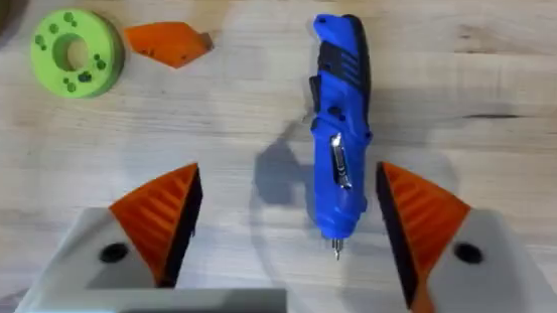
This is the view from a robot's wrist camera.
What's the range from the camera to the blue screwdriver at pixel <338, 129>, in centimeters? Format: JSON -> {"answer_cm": 32.4}
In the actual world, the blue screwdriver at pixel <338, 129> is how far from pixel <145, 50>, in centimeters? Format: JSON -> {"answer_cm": 17.4}
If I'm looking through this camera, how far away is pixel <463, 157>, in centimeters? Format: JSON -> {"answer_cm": 35.3}
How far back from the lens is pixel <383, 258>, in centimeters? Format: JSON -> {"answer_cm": 36.9}
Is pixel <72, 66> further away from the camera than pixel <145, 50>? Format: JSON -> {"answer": true}
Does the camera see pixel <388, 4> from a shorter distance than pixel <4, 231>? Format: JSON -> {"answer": true}
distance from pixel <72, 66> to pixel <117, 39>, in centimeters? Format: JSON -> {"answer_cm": 5.9}
